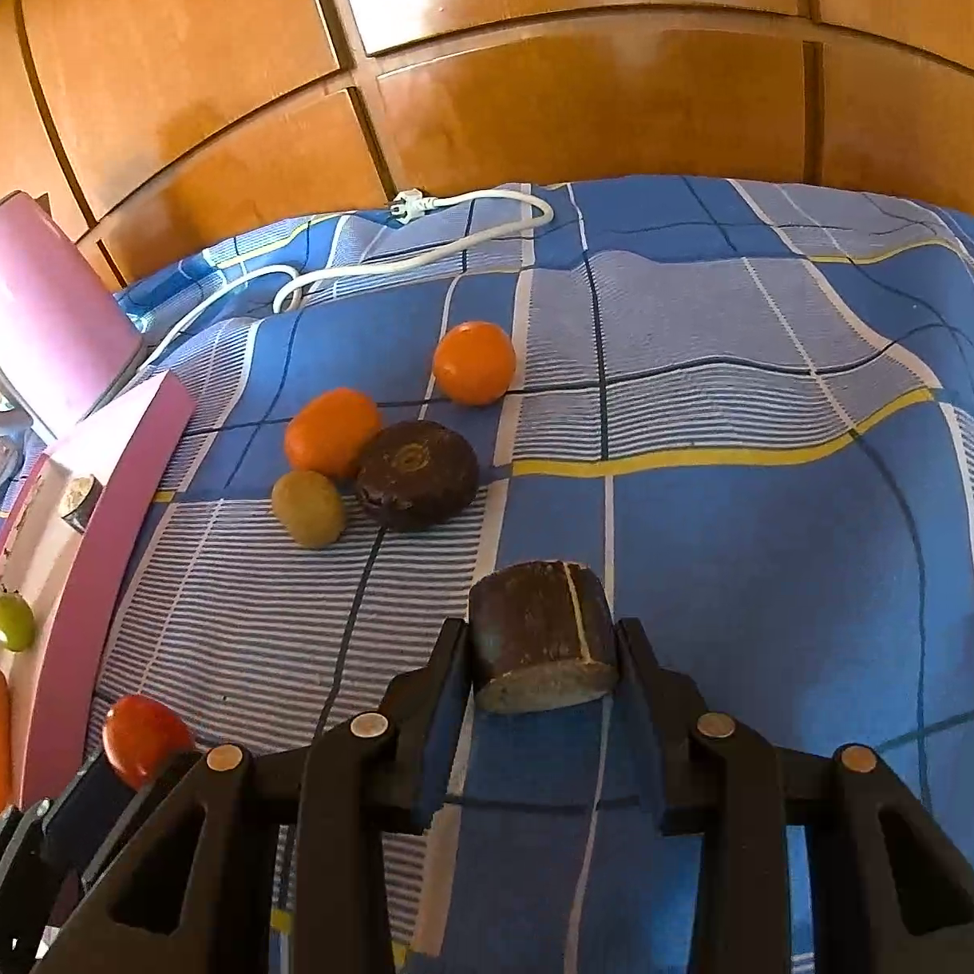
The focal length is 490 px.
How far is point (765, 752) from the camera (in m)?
0.07
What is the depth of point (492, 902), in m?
0.09
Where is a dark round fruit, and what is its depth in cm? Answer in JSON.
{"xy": [420, 471], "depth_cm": 15.8}
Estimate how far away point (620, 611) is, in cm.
13.5
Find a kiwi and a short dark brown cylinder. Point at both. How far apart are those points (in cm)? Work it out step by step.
Kiwi: pixel (304, 496), depth: about 15.7 cm
Short dark brown cylinder: pixel (540, 619), depth: about 10.6 cm
Gap in the image plane: about 8.6 cm
Depth gap = 15.7 - 10.6 = 5.1 cm
Distance = sqrt(gap in the image plane^2 + depth gap^2) = sqrt(8.6^2 + 5.1^2) = 10.0 cm
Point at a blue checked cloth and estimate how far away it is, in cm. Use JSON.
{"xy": [880, 481], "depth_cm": 13.6}
